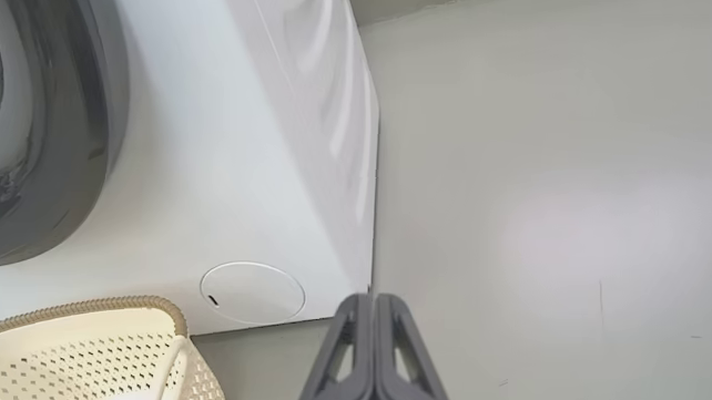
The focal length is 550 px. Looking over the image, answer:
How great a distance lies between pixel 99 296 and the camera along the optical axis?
55.1 cm

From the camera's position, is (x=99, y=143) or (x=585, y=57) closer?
(x=99, y=143)

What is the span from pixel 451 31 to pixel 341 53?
1.339ft

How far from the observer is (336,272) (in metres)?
0.50

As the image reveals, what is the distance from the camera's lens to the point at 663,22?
0.80 metres

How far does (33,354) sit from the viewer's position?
550 mm

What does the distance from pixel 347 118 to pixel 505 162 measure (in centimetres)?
21.1

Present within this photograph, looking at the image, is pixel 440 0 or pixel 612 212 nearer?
pixel 612 212

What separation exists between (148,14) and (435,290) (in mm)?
370

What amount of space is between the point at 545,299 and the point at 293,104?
0.30 meters

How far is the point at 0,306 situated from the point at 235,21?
442 mm

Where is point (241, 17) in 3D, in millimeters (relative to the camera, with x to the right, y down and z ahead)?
(-75, -120, 361)

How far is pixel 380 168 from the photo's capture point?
740 millimetres

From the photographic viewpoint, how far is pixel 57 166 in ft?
1.24

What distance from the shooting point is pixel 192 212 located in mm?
462

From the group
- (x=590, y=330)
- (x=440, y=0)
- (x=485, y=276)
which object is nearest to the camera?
(x=590, y=330)

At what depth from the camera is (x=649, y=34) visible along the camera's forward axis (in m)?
0.79

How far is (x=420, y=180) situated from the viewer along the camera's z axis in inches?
27.67

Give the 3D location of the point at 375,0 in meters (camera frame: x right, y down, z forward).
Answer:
(0.038, -0.375, 1.033)

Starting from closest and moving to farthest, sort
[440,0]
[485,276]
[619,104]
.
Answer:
[485,276] → [619,104] → [440,0]

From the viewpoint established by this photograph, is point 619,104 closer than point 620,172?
No

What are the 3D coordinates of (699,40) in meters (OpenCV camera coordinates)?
(0.471, -0.219, 0.744)

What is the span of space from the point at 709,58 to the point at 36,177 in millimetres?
780
